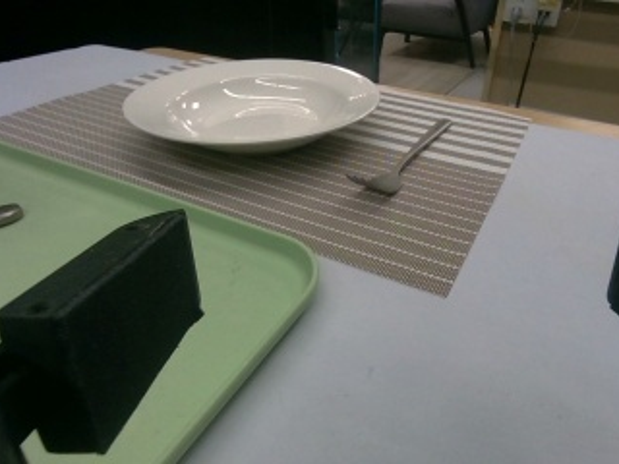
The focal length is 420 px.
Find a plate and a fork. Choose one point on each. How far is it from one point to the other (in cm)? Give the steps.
Plate: at (248, 107), depth ≈ 41.3 cm
Fork: at (385, 182), depth ≈ 31.0 cm
Gap in the image plane ≈ 15.7 cm
Depth gap = 41.3 − 31.0 = 10.3 cm
Total distance = √(gap in the image plane² + depth gap²) = √(15.7² + 10.3²) = 18.8 cm
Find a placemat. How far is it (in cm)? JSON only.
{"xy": [403, 236], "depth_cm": 26.3}
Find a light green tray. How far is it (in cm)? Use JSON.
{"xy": [254, 263], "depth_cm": 23.3}
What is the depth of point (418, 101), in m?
0.469
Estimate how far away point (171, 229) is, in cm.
8.1
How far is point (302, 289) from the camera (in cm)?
21.6
